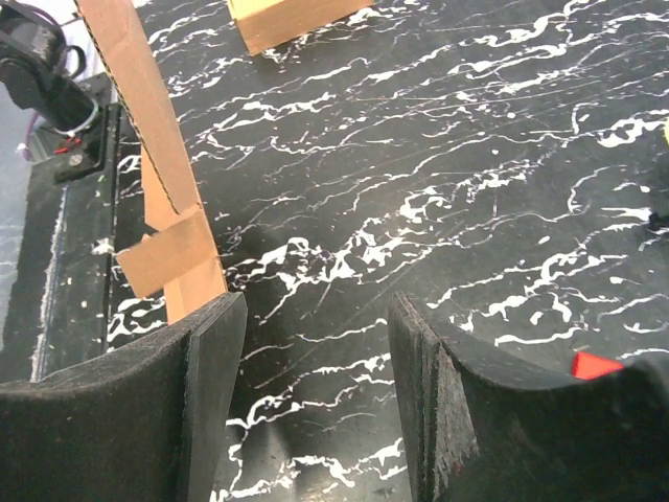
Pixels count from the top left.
Looking through the camera, the surface at column 247, row 378 is about 347mm away.
The z-distance from the camera to the surface at column 256, row 61 is 545mm.
Along the camera's viewing axis, the surface at column 571, row 219 is 344mm out.
The z-distance from the camera to the surface at column 464, row 141 is 406mm.
